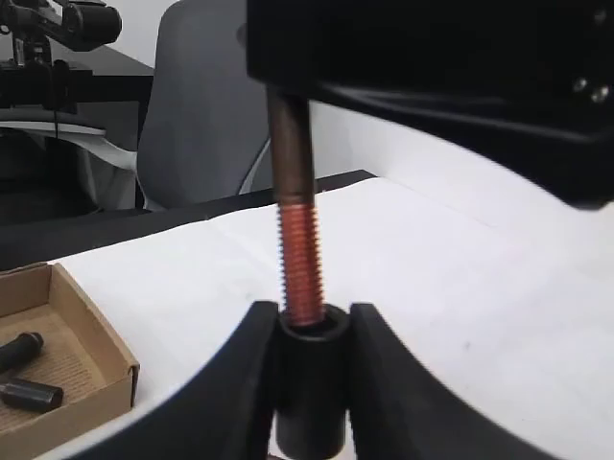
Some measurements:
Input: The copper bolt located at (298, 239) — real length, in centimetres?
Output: about 4.8 centimetres
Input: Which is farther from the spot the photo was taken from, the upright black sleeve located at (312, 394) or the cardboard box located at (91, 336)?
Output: the cardboard box
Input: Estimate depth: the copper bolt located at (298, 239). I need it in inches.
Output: about 3.9 inches
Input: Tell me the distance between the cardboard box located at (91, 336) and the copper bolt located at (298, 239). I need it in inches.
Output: about 13.1 inches
